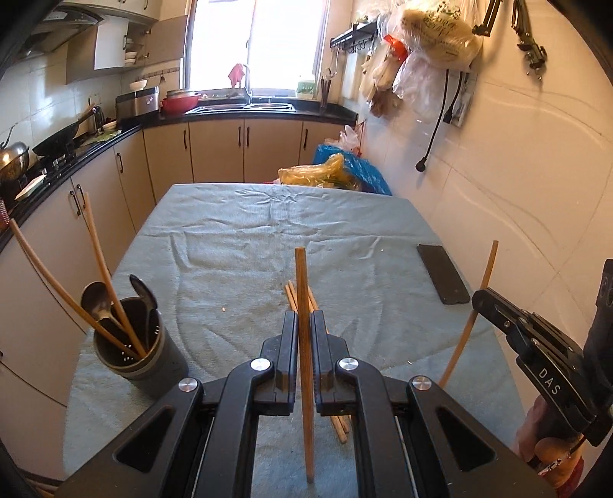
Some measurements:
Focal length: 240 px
Q: Using depth, how far is point 453,113 from point 365,388?
(1) 125 cm (2) 201 cm (3) 77 cm (4) 324 cm
A: (3)
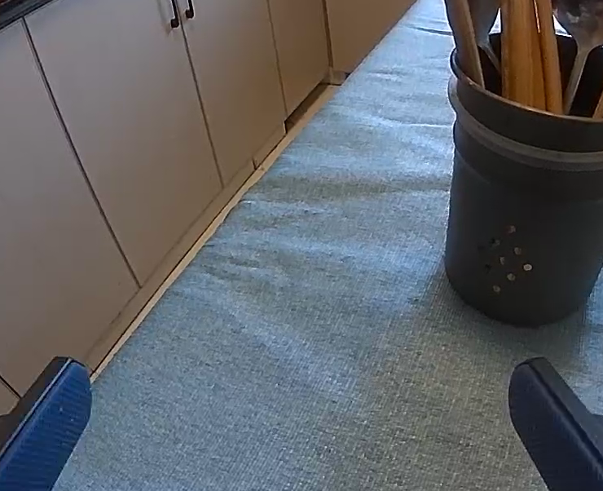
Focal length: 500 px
Q: Using depth, how far is point 561,239 from point 439,467?
(1) 3 cm (2) 9 cm (3) 4 cm (4) 6 cm
A: (2)
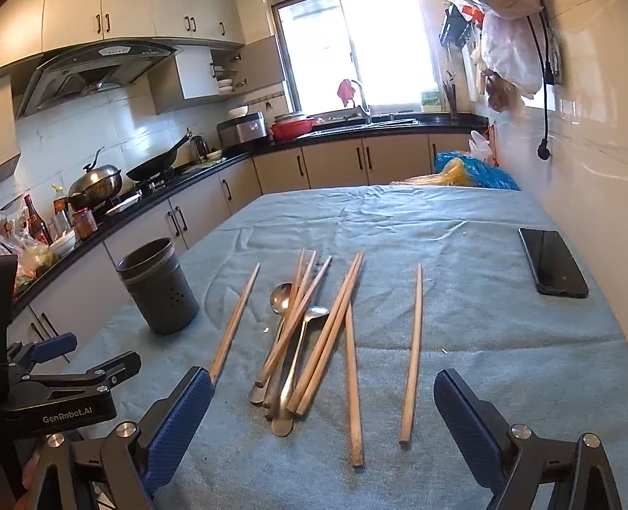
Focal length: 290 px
Q: Using depth, how far is point 199,224 from point 473,505?
(1) 302 cm (2) 613 cm (3) 73 cm (4) 148 cm
A: (4)
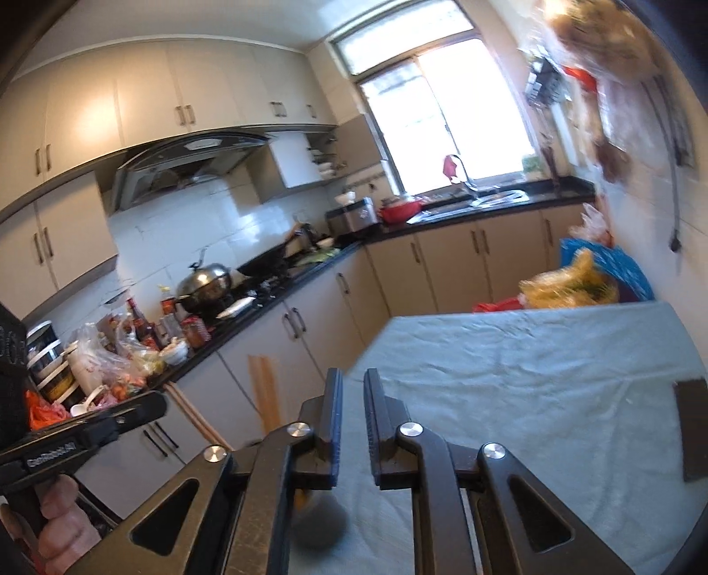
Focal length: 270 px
Q: Using depth, how far is point 232,164 from point 401,286?
(1) 29 cm (2) 132 cm (3) 80 cm (4) 48 cm
A: (2)
